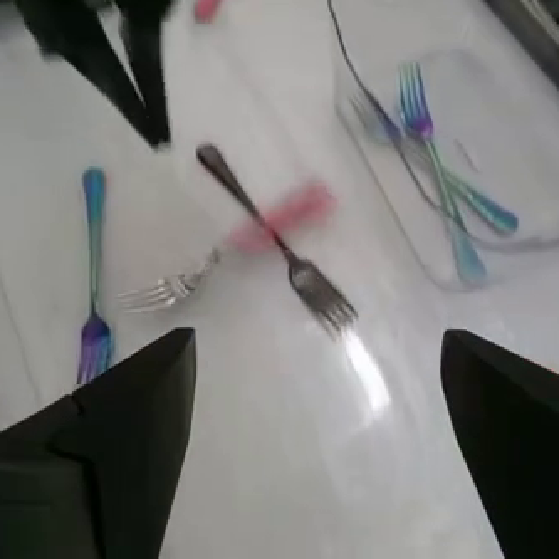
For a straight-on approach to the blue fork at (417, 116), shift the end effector 12.1 centimeters to the right and 0.4 centimeters up.
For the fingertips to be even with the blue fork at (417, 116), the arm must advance 41.6 centimeters.
